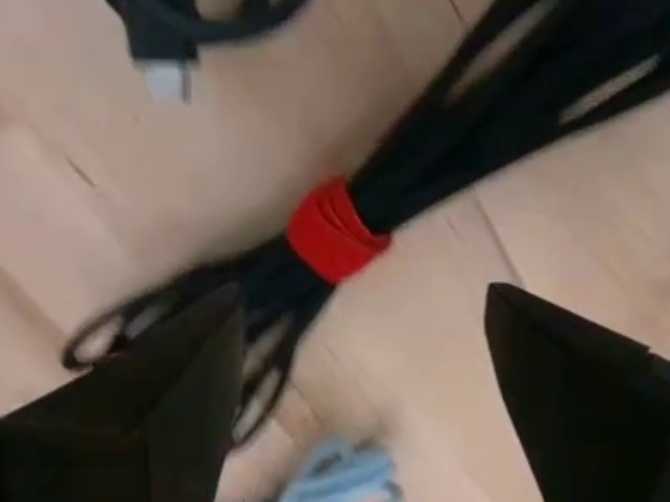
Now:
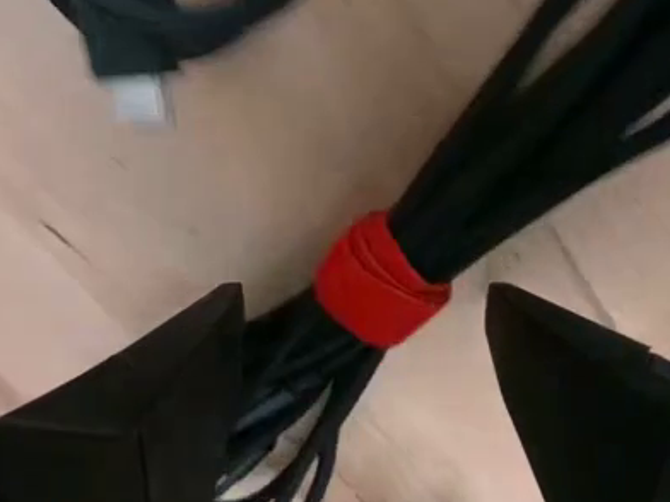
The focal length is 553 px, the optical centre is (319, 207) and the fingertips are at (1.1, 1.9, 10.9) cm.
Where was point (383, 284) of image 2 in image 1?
[340, 234]
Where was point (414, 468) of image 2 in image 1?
[360, 389]
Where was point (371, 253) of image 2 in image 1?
[334, 211]
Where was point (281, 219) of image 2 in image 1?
[264, 173]
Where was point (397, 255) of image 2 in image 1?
[352, 214]
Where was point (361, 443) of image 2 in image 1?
[315, 361]
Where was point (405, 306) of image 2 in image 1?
[356, 252]
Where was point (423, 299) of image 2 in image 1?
[369, 247]
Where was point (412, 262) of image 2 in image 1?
[363, 219]
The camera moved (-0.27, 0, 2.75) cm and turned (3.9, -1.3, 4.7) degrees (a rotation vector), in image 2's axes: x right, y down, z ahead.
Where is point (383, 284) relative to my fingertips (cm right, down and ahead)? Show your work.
Same point in image 1: (340, 234)
Lens distortion: small
Corrected for the turn = (340, 234) rotated by (-3.9, 1.3, -4.7) degrees = (356, 270)
Parallax in x = 356 − 383 = -27 px
Pixels from centre = 356 − 319 = 37 px
Depth = (focal length × move right − pixels from centre × move ahead) ÷ parallax = (553 × (-0.27) − 37 × 2.75) ÷ (-27) = (-149.31 − 101.75) ÷ (-27) = -251.06 ÷ (-27) = 9.3 cm
Right of the camera = (x − centre x) × depth ÷ focal length = (383 − 319) × 9.3 ÷ 553 = 1.1 cm
Down from the camera = (y − centre y) × depth ÷ focal length = (284 − 207) × 9.3 ÷ 553 = 1.3 cm
From the fingertips = (right, down, depth) − fingertips = (1.1, 1.3, 9.3) − (1.1, 1.9, 10.9) = (0.0, -0.6, -1.6) cm
Between the fingers? maybe
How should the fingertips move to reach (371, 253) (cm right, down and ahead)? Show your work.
Same point in image 1: (334, 211)
Lens distortion: small
Corrected for the turn = (334, 211) rotated by (-3.9, 1.3, -4.7) degrees = (348, 247)
Parallax in x = 348 − 371 = -23 px
Pixels from centre = 348 − 319 = 29 px
Depth = (focal length × move right − pixels from centre × move ahead) ÷ parallax = (553 × (-0.27) − 29 × 2.75) ÷ (-23) = (-149.31 − 79.75) ÷ (-23) = -229.06 ÷ (-23) = 10.0 cm
Right of the camera = (x − centre x) × depth ÷ focal length = (371 − 319) × 10.0 ÷ 553 = 0.9 cm
Down from the camera = (y − centre y) × depth ÷ focal length = (253 − 207) × 10.0 ÷ 553 = 0.8 cm
From the fingertips = (right, down, depth) − fingertips = (0.9, 0.8, 10.0) − (1.1, 1.9, 10.9) = (-0.2, -1.1, -0.9) cm
Between the fingers? maybe
